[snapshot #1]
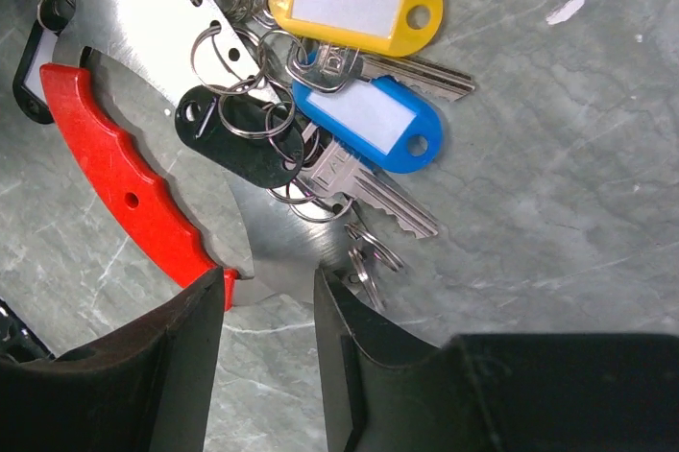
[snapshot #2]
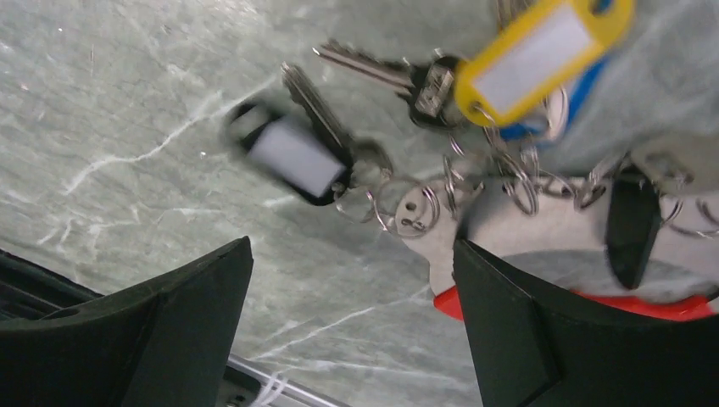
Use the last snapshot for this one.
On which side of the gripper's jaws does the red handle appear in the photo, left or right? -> right
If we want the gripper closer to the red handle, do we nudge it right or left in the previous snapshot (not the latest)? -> left
